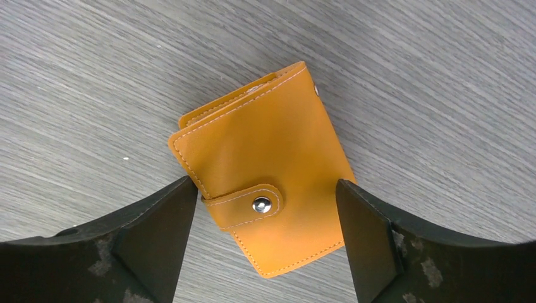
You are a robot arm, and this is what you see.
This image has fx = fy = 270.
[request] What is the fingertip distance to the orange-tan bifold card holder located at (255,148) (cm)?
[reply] 2.8 cm
